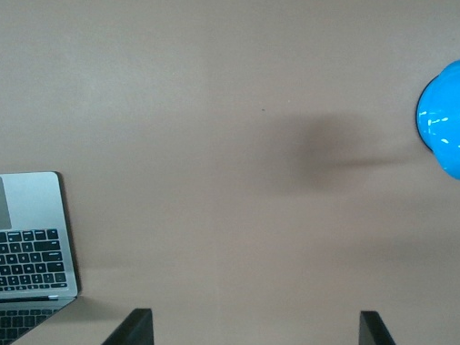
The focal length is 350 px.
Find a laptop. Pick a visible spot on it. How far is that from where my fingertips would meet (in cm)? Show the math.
Where the fingertips would meet: pixel (260, 318), depth ≈ 16.4 cm
Laptop: pixel (33, 279), depth ≈ 57.2 cm
Forward = object depth - fingertip depth = 57.2 - 16.4 = 40.8 cm
Right of the fingertips ≈ -40.0 cm
Down from the fingertips ≈ 8.7 cm
Distance = √(forward² + right² + down²) = √(40.8² + (-40.0)² + 8.7²) = 57.8 cm
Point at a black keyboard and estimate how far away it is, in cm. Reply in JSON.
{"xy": [25, 257], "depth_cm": 56.4}
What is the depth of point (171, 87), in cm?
53.5
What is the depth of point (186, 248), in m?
0.58
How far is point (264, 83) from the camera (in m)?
0.54
